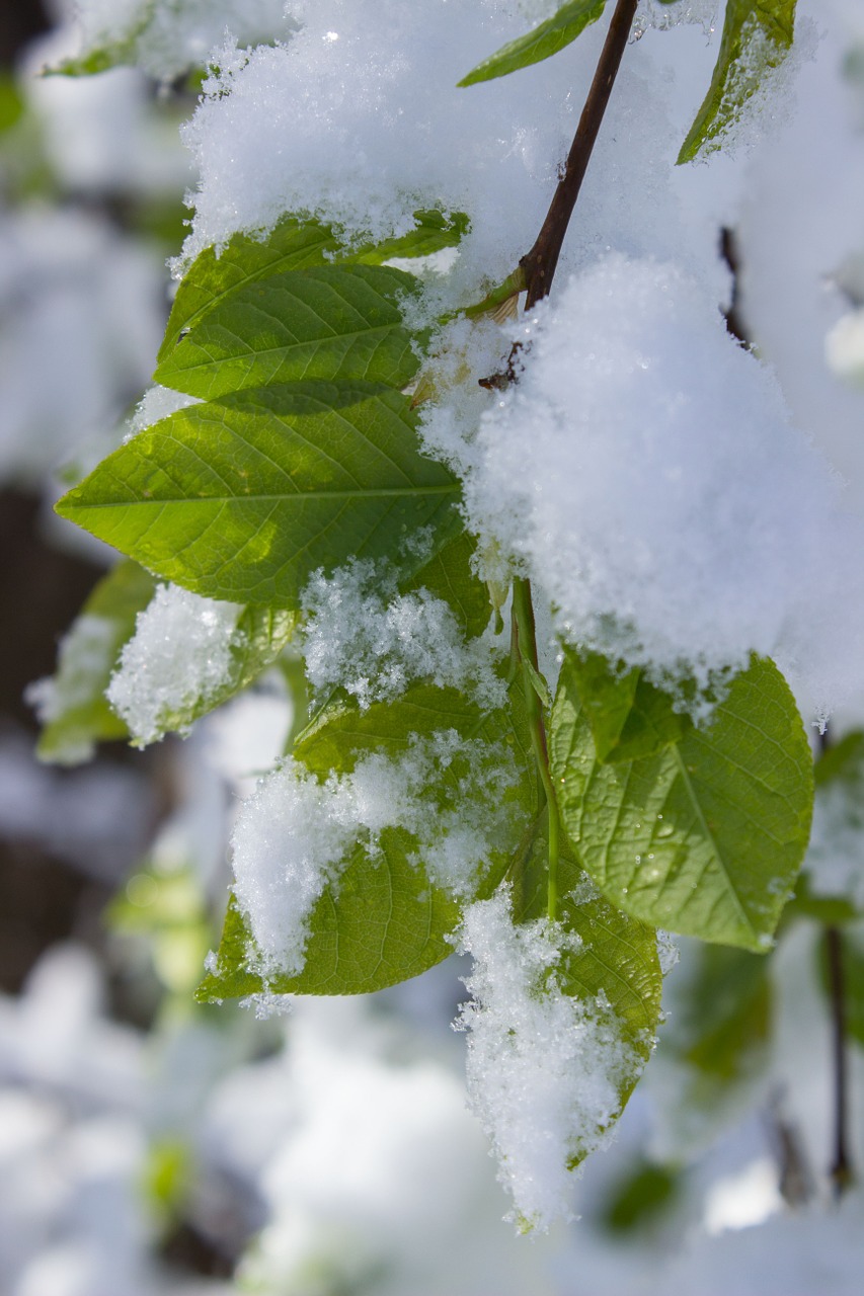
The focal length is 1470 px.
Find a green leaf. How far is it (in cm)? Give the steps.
Position in the image: (271, 491)
Endpoints: (57, 510), (447, 472)
Size in the image = √((447 - 57)² + (510 - 472)²) = 392 px
Actual size ≈ 5.9 cm
Distance from the camera = focal length · actual size / size in the image = 1470 · 5.9 / 392 = 22.1 cm
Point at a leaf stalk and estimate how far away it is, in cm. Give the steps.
Position in the image: (536, 727)
Endpoints: (518, 577), (554, 919)
Size in the image = √((554 - 518)² + (919 - 577)²) = 344 px
Actual size ≈ 5.3 cm
Distance from the camera = focal length · actual size / size in the image = 1470 · 5.3 / 344 = 22.6 cm
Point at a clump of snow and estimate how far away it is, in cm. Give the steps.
Position in the image: (536, 1060)
Endpoints: (504, 889), (564, 1216)
Size in the image = √((564 - 504)² + (1216 - 889)²) = 332 px
Actual size ≈ 5.0 cm
Distance from the camera = focal length · actual size / size in the image = 1470 · 5.0 / 332 = 22.1 cm
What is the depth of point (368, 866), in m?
0.229
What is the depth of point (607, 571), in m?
0.198
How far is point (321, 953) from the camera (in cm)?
22.4
